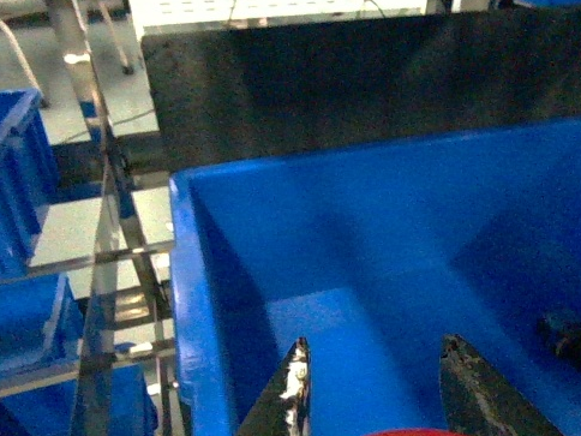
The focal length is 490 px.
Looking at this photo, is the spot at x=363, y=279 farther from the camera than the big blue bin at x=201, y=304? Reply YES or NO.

YES

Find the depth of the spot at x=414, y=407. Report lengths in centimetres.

~40.9 centimetres

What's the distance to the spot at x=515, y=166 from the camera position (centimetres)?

~50.9 centimetres

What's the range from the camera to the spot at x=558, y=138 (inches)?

~19.9 inches

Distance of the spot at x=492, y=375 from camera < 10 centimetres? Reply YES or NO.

YES

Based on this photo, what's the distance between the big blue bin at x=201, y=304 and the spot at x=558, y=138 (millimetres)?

~426 millimetres

